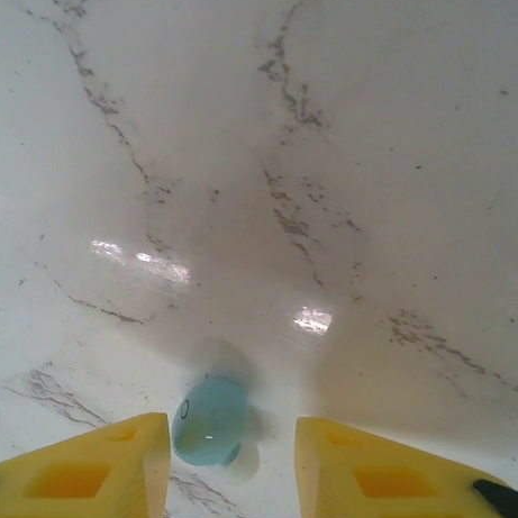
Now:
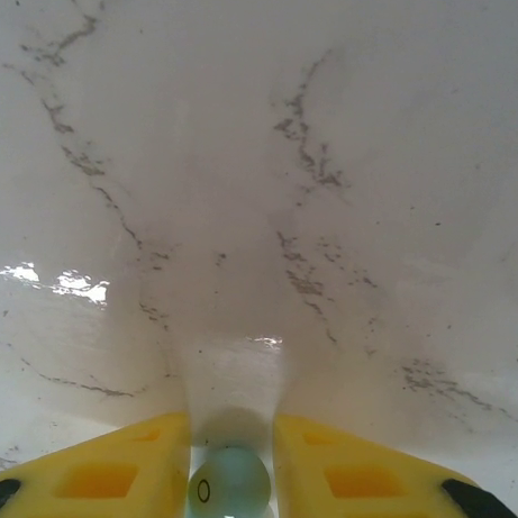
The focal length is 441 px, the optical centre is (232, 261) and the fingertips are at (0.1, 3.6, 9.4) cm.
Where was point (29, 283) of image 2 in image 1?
[60, 212]
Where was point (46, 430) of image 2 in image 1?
[73, 349]
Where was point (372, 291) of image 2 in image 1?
[355, 234]
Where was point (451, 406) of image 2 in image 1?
[441, 365]
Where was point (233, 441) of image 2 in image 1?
[225, 373]
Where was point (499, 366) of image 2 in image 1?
[491, 326]
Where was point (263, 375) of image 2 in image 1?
[255, 314]
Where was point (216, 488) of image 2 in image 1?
[198, 408]
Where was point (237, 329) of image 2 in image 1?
[230, 265]
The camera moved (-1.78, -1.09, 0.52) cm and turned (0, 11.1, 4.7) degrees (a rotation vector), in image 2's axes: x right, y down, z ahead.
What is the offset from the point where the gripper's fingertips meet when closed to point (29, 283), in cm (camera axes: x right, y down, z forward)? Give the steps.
Same point in image 1: (60, 212)
Lens distortion: small
Without the rotation = (60, 212) rotated by (0, -11.1, -4.7) degrees = (-52, 226)
Disparity in x = -52 − 29 = -81 px
Pixels from centre = -52 − 232 = -284 px
Depth = (focal length × move right − pixels from centre × move ahead) ÷ disparity = (441 × (-1.78) − (-284) × 0.52) ÷ (-81) = (-784.98 − (-147.68)) ÷ (-81) = -637.3 ÷ (-81) = 7.9 cm
Right of the camera = (x − centre x) × depth ÷ focal length = (29 − 232) × 7.9 ÷ 441 = -3.6 cm
Down from the camera = (y − centre y) × depth ÷ focal length = (283 − 261) × 7.9 ÷ 441 = 0.4 cm
From the fingertips = (right, down, depth) − fingertips = (-3.6, 0.4, 7.9) − (0.1, 3.6, 9.4) = (-3.7, -3.2, -1.5) cm
Would the fingertips close on that exact spot? no
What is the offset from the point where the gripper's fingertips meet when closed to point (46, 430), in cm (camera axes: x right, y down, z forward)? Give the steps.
Same point in image 1: (73, 349)
Lens distortion: small
Without the rotation = (73, 349) rotated by (0, -11.1, -4.7) degrees = (-23, 375)
Disparity in x = -23 − 46 = -69 px
Pixels from centre = -23 − 232 = -255 px
Depth = (focal length × move right − pixels from centre × move ahead) ÷ disparity = (441 × (-1.78) − (-255) × 0.52) ÷ (-69) = (-784.98 − (-132.6)) ÷ (-69) = -652.38 ÷ (-69) = 9.5 cm
Right of the camera = (x − centre x) × depth ÷ focal length = (46 − 232) × 9.5 ÷ 441 = -4.0 cm
Down from the camera = (y − centre y) × depth ÷ focal length = (430 − 261) × 9.5 ÷ 441 = 3.6 cm
From the fingertips = (right, down, depth) − fingertips = (-4.0, 3.6, 9.5) − (0.1, 3.6, 9.4) = (-4.1, 0.0, 0.1) cm
Would the fingertips close on that exact spot? maybe
